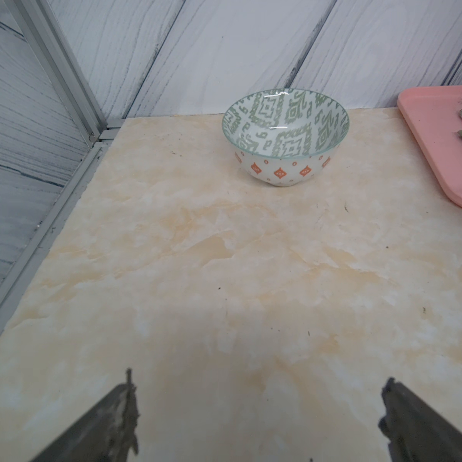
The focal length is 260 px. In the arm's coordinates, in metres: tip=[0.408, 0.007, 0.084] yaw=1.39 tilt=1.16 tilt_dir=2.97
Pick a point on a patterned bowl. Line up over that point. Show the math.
Patterned bowl: at (285, 136)
Spot straight below the gripper: (257, 424)
Gap right in the picture ≈ 0.042 m
Gap up in the picture ≈ 0.288 m
Picture right, in the arm's axes = (cos(yaw), sin(yaw)) = (cos(1.39), sin(1.39)) = (0.180, 0.984)
Picture up, in the arm's axes = (-sin(yaw), cos(yaw)) = (-0.984, 0.180)
Move = gap right * picture right + gap up * picture up = 0.042 * (0.180, 0.984) + 0.288 * (-0.984, 0.180) = (-0.276, 0.093) m
New position = tip + move = (0.408, 0.007) + (-0.276, 0.093) = (0.132, 0.100) m
Length of the move = sqrt((-0.276)^2 + 0.093^2) = 0.291 m
Lined up already (within 0.02 m)? 0.291 >= 0.02, so no
